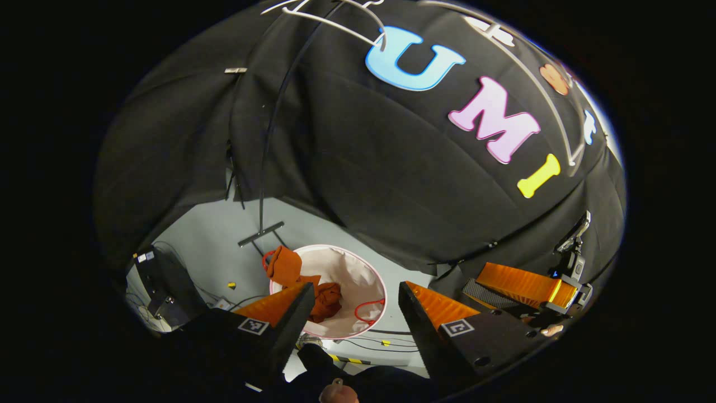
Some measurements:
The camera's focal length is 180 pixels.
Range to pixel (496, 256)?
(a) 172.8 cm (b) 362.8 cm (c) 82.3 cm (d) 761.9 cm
(c)
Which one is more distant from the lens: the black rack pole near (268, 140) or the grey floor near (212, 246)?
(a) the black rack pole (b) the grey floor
(b)
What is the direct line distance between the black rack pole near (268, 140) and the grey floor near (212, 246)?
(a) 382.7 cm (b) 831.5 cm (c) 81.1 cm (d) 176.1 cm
(c)
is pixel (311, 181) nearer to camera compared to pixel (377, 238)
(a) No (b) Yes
(b)
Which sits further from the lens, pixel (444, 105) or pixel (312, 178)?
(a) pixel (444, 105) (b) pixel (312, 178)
(b)
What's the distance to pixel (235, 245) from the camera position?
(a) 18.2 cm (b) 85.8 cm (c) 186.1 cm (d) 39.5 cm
(b)
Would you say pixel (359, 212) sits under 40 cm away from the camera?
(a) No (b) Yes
(a)
